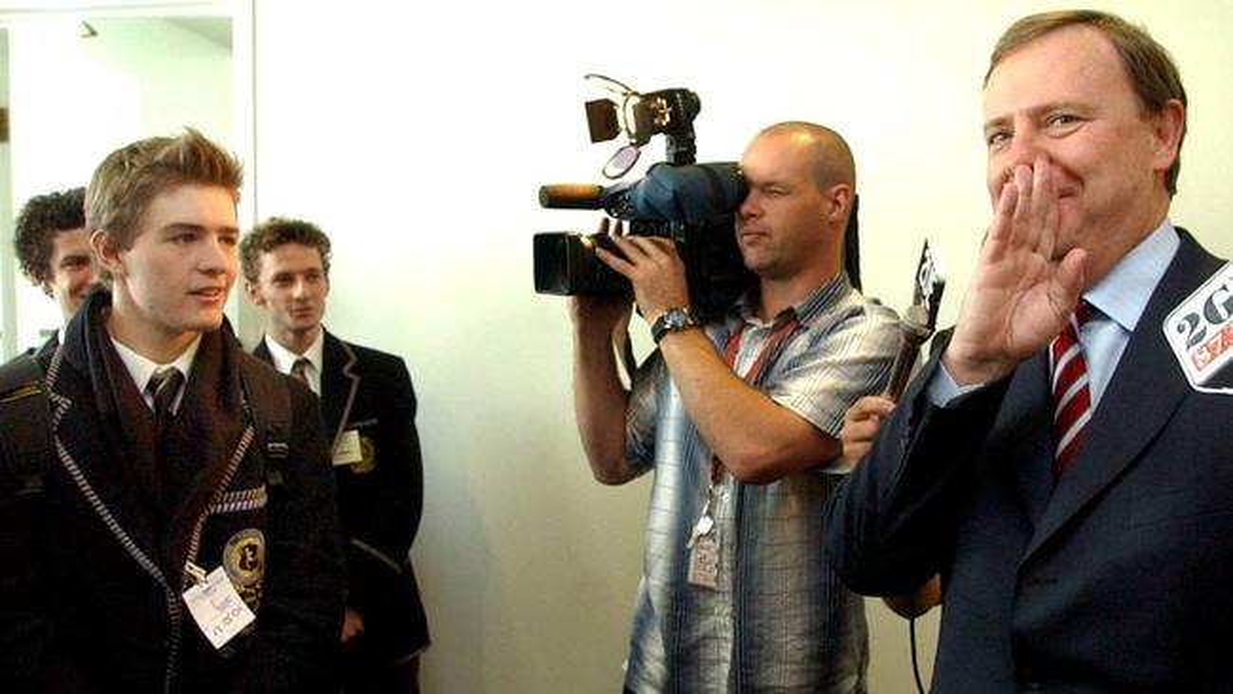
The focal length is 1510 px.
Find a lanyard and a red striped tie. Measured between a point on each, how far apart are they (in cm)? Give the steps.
Lanyard: at (754, 366), depth ≈ 199.3 cm
Red striped tie: at (1068, 391), depth ≈ 146.4 cm
Gap in the image plane ≈ 25.8 cm
Depth gap = 199.3 - 146.4 = 52.9 cm
Total distance = √(gap in the image plane² + depth gap²) = √(25.8² + 52.9²) = 58.9 cm
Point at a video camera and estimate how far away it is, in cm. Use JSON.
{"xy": [649, 203], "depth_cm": 198.6}
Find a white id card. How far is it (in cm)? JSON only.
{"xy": [217, 607], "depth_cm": 192.8}
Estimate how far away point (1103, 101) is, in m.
1.47
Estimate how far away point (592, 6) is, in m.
2.74
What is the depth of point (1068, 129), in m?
1.47
